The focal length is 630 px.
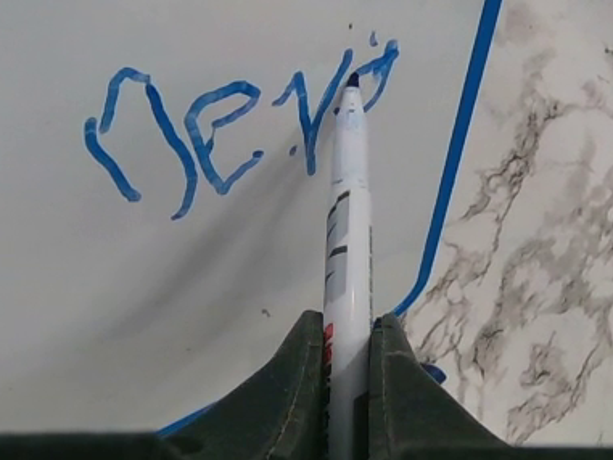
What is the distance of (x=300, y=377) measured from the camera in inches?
4.03

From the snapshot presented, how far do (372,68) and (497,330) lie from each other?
197 millimetres

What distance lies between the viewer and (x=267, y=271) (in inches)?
7.31

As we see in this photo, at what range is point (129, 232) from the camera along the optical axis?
0.15m

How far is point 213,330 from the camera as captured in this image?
0.628 feet

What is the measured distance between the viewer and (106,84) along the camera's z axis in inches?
4.76

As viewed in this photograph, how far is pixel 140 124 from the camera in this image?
0.13 metres

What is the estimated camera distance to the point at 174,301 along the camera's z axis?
0.567 feet

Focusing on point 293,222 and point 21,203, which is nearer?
point 21,203

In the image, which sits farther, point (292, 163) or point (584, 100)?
point (584, 100)

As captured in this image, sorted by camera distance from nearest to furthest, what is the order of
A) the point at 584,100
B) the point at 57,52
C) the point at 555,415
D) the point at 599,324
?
1. the point at 57,52
2. the point at 555,415
3. the point at 599,324
4. the point at 584,100

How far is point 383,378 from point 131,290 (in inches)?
3.26

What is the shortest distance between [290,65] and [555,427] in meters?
0.26

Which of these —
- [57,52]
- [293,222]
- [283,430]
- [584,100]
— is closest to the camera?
[283,430]

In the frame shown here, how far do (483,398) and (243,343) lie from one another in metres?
0.15

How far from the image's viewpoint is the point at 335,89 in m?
0.15

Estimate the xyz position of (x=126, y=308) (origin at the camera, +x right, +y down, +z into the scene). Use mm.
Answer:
(-45, 20, 164)

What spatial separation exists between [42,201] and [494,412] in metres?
0.24

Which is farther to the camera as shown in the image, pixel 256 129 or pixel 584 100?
pixel 584 100

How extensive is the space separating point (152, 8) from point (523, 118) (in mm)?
269

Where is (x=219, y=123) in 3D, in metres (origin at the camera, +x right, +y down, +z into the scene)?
(-0.018, -0.023, 0.140)

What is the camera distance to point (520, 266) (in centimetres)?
32.1

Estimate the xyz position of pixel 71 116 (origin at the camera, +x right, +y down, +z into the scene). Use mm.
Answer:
(-43, -21, 121)
